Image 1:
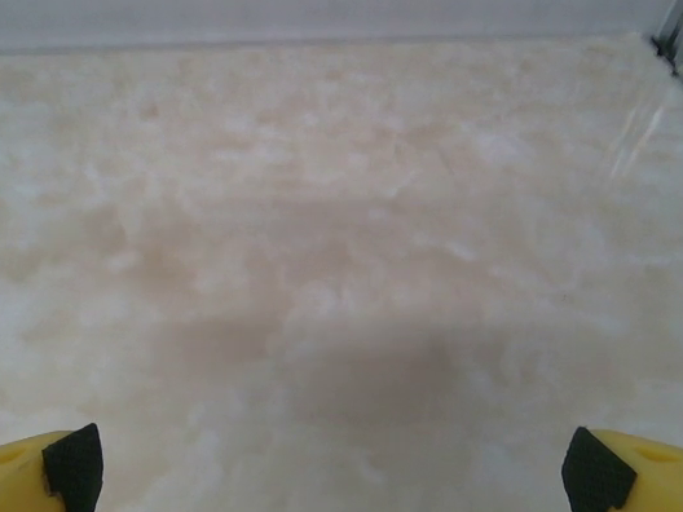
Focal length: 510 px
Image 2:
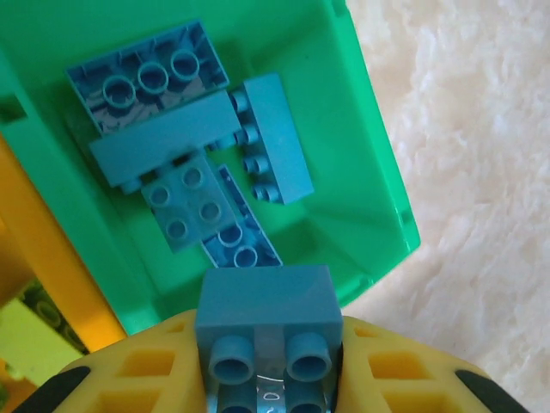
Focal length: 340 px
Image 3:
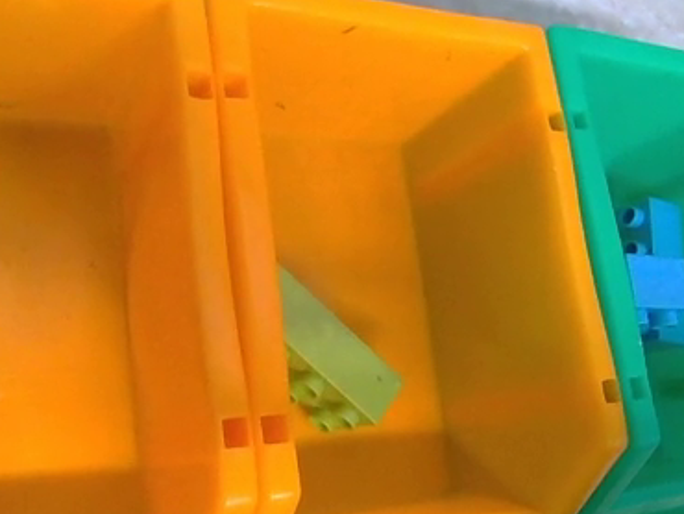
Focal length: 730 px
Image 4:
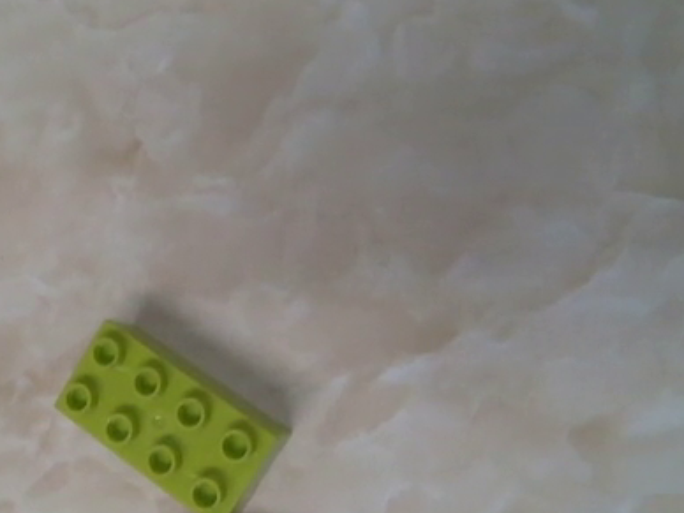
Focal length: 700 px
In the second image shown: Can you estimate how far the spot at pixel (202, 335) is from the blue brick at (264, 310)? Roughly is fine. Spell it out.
fourteen millimetres

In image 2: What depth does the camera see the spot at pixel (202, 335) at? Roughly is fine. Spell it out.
seventy-one millimetres

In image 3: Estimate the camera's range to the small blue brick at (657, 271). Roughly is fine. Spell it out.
two hundred seventy-one millimetres

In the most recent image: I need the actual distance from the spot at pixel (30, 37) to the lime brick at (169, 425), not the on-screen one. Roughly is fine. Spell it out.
one hundred fifty-three millimetres

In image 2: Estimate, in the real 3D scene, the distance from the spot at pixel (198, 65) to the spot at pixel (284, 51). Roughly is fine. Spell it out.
forty millimetres

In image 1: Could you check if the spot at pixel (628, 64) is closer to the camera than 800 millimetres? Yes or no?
yes

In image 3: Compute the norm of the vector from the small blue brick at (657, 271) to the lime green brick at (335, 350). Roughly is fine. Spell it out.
one hundred twenty-two millimetres

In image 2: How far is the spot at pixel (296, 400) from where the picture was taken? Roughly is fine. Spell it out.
seventy-seven millimetres

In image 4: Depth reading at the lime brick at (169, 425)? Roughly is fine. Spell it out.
one hundred ninety-three millimetres

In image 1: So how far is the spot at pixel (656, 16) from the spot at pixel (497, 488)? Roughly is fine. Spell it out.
four hundred twenty-three millimetres

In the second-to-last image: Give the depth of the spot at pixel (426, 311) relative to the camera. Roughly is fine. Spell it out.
two hundred ninety-seven millimetres

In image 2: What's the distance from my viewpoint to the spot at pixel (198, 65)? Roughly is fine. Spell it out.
one hundred fifty-seven millimetres

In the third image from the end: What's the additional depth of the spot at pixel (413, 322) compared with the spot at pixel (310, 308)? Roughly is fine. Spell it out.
one hundred ninety-six millimetres

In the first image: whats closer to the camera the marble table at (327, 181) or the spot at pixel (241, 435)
the spot at pixel (241, 435)

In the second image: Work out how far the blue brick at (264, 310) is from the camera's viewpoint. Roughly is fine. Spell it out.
seventy-three millimetres

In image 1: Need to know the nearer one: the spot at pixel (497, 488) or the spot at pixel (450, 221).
the spot at pixel (497, 488)

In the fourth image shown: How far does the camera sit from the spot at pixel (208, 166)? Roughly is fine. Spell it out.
two hundred twenty-six millimetres

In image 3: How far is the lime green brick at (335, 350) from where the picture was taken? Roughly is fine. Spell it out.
two hundred thirty-six millimetres

